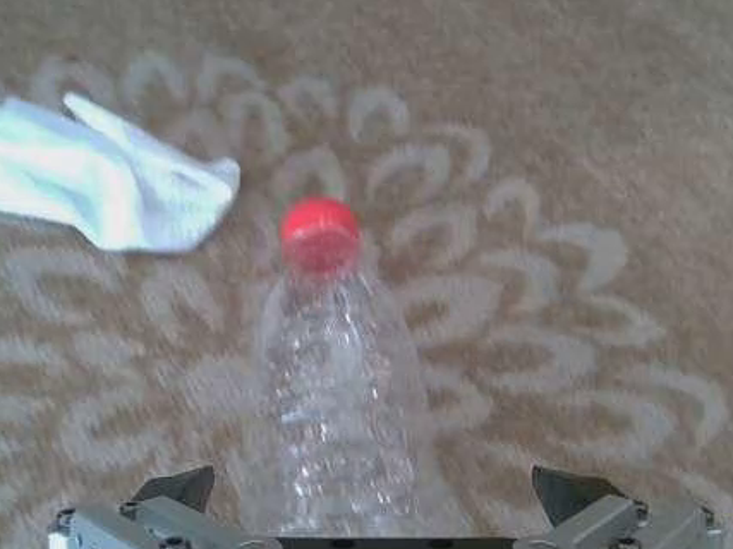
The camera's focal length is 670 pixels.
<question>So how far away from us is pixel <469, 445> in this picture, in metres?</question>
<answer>around 0.27 m</answer>
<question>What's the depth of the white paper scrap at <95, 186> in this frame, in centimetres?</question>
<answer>around 28 cm</answer>
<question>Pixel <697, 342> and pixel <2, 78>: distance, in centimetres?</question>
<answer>around 37 cm</answer>
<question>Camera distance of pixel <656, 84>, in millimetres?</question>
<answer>around 483 mm</answer>
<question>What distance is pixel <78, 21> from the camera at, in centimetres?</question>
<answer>around 38 cm</answer>
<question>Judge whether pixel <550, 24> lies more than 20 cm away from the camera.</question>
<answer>yes</answer>
